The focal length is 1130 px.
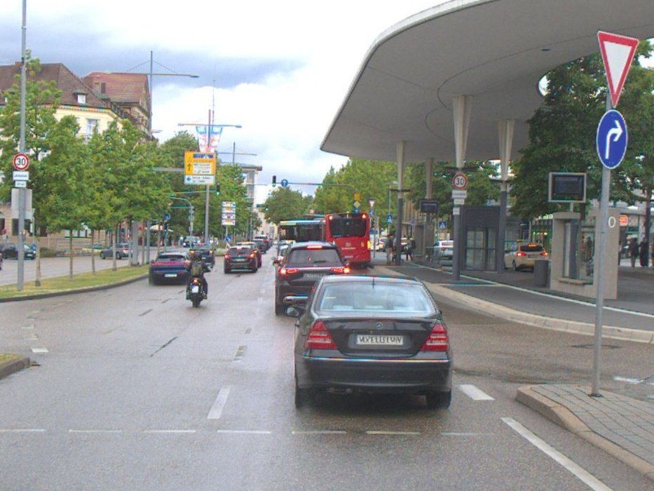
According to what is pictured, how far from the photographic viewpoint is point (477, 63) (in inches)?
1517

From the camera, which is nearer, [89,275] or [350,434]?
[350,434]

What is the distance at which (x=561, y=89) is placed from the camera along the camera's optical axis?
40458 mm

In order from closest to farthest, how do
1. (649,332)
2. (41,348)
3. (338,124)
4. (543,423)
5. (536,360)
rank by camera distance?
(543,423)
(536,360)
(41,348)
(649,332)
(338,124)

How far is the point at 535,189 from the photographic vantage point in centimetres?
4179

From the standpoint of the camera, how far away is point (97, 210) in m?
49.8

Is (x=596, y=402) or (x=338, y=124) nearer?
(x=596, y=402)

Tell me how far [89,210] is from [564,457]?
4252 cm

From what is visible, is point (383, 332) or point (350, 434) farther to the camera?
point (383, 332)

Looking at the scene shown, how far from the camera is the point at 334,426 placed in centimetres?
1060

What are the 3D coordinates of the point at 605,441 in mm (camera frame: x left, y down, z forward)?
(-2363, 1592, 9724)

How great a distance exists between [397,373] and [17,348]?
9154 mm

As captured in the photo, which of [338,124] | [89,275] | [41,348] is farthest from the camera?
[338,124]

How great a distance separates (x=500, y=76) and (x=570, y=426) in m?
32.6

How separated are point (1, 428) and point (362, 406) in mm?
3758

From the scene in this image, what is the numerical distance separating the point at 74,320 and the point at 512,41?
52.3ft

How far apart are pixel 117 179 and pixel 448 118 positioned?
18270mm

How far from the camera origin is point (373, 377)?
36.4ft

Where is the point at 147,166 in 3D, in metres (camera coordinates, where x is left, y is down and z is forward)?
(10.83, -4.54, 67.82)

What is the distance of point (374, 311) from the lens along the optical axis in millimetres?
11215

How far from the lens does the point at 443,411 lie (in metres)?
11.6

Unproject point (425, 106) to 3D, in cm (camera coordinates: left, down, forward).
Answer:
(-438, -590, 5104)

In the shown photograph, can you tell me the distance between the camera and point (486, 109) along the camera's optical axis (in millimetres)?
52269
